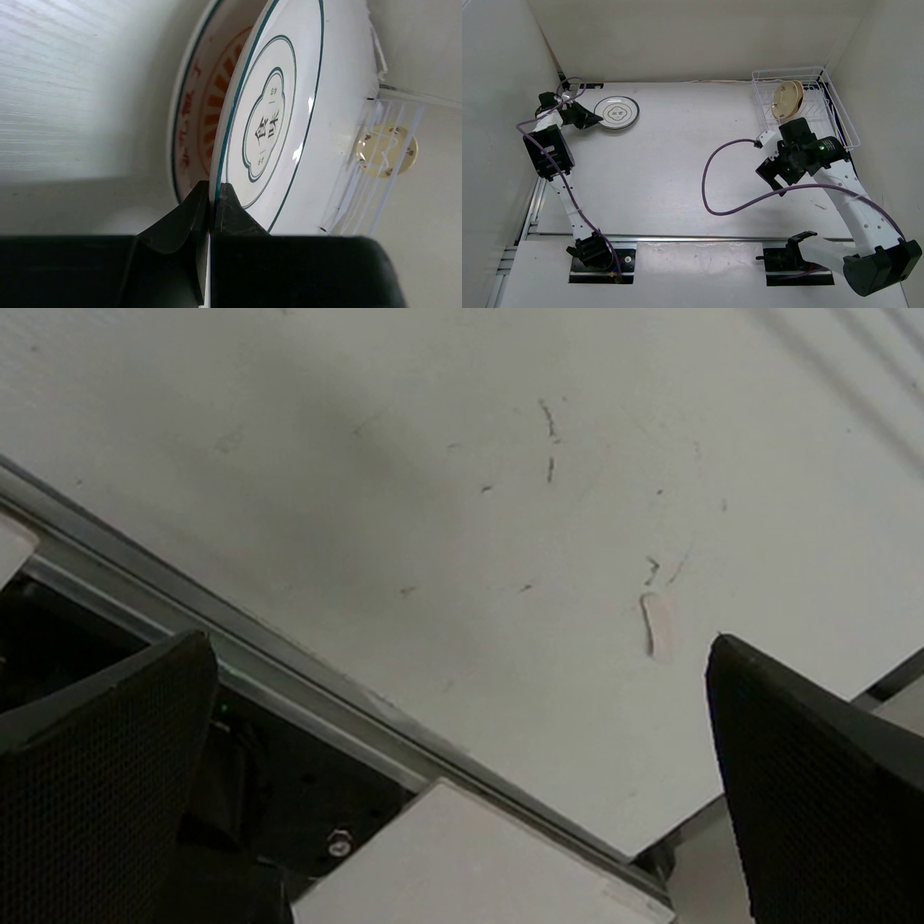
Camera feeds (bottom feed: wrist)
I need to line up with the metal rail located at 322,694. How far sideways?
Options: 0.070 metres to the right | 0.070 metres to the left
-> 0.070 metres to the left
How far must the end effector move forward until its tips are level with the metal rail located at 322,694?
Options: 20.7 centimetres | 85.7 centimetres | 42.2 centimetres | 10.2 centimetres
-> 10.2 centimetres
